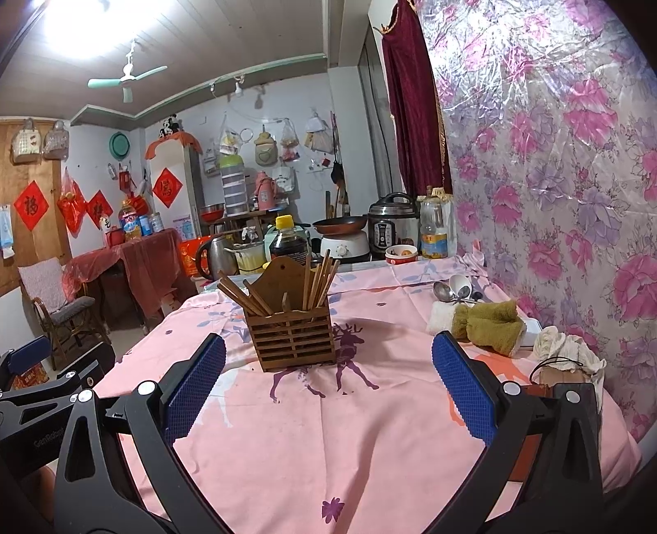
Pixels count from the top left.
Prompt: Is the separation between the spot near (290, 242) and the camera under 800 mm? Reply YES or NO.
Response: YES.

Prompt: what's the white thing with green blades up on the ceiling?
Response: It's a ceiling fan.

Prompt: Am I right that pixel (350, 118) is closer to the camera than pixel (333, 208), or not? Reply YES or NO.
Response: YES.

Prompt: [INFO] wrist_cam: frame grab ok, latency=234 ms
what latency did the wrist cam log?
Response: 234 ms

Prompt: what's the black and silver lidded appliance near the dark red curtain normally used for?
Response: cooking rice or other food

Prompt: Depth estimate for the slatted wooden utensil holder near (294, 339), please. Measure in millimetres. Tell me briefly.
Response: Roughly 428 mm.

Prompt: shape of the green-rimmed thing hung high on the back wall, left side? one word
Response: Round

